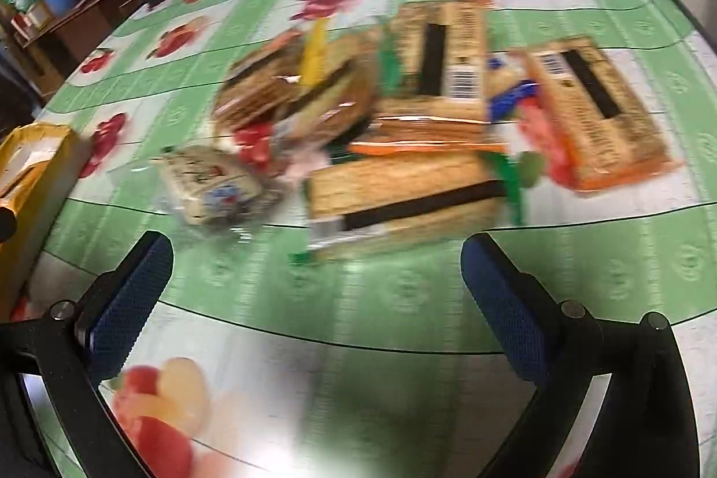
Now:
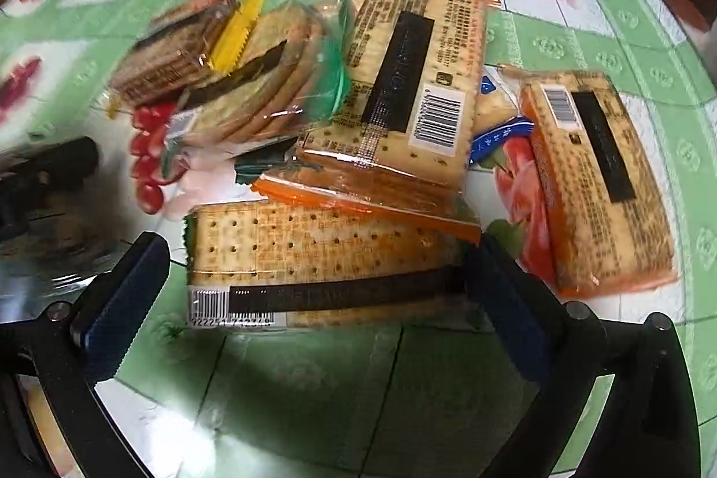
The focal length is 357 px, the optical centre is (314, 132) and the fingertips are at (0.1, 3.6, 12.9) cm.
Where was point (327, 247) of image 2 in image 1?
[404, 180]
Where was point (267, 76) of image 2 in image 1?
[343, 79]
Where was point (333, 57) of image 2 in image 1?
[386, 61]
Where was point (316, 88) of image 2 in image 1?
[379, 81]
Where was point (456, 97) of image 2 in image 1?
[472, 70]
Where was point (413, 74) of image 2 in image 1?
[441, 61]
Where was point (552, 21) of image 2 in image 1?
[545, 8]
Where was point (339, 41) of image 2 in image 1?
[387, 51]
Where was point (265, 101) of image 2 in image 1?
[346, 94]
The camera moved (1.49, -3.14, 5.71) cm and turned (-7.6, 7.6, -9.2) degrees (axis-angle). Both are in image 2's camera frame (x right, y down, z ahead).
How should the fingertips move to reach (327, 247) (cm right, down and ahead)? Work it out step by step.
In image 1: (404, 180)
Lens distortion: small
Without the rotation = (404, 180) rotated by (7.6, -7.6, 9.2) degrees = (350, 141)
Shift in y = 141 - 247 = -106 px
Pixels from centre = 141 - 132 = 9 px
Depth = (focal length × move down - pixels from centre × move ahead) / shift = (357 × (-3.14) - 9 × 5.71) / (-106) = (-1120.98 - 51.39) / (-106) = -1172.37 / (-106) = 11.1 cm
Right of the camera ≈ 0.4 cm
Down from the camera ≈ 3.7 cm
Offset = (right, down, depth) - fingertips = (0.4, 3.7, 11.1) - (0.1, 3.6, 12.9) = (0.3, 0.1, -1.8) cm
Would closing now pinch that exact spot? yes
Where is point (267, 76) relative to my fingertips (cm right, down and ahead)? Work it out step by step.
In image 1: (343, 79)
Lens distortion: small
Without the rotation = (343, 79) rotated by (7.6, -7.6, 9.2) degrees = (308, 31)
Shift in y = 31 - 76 = -45 px
Pixels from centre = 31 - 132 = -101 px
Depth = (focal length × move down - pixels from centre × move ahead) / shift = (357 × (-3.14) - (-101) × 5.71) / (-45) = (-1120.98 - (-576.71)) / (-45) = -544.27 / (-45) = 12.1 cm
Right of the camera = (x - centre x) × depth / focal length = (267 - 314) × 12.1 / 357 = -1.6 cm
Down from the camera = (y - centre y) × depth / focal length = (76 - 132) × 12.1 / 357 = -1.9 cm
Offset = (right, down, depth) - fingertips = (-1.6, -1.9, 12.1) - (0.1, 3.6, 12.9) = (-1.7, -5.5, -0.8) cm
Would closing now pinch that exact spot? no
